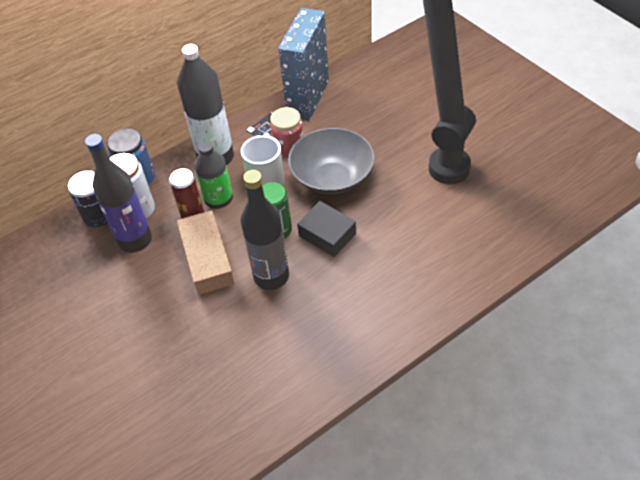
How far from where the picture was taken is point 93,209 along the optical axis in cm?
158.0

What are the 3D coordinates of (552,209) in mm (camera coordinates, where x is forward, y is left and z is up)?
(1585, -503, 66)

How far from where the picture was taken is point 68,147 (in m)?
2.010

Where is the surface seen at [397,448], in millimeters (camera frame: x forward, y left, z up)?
(2038, -216, -580)

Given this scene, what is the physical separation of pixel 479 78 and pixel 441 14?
545mm

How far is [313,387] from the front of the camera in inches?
53.52

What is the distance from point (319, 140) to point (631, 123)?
1.595m

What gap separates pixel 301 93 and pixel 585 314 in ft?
3.834

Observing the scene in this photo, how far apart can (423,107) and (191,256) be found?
0.700 m

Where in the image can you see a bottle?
[213, 177]

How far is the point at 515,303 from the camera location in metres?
2.304

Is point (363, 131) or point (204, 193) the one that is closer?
point (204, 193)

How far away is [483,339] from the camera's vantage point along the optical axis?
2.232 meters

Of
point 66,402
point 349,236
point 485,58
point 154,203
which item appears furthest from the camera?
point 485,58

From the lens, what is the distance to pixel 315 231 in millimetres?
1530

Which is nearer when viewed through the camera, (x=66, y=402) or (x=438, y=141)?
(x=66, y=402)

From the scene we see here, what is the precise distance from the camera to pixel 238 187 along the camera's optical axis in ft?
5.506

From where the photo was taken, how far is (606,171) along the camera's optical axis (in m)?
1.643
